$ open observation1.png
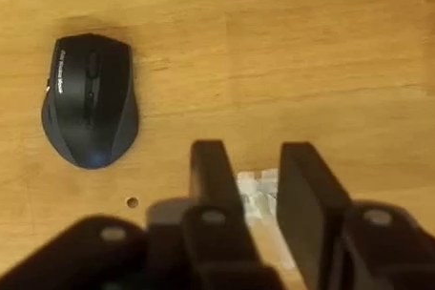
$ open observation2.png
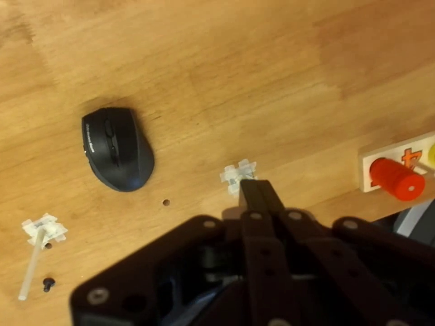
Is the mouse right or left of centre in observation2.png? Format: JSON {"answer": "left"}
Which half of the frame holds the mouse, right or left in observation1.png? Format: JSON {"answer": "left"}
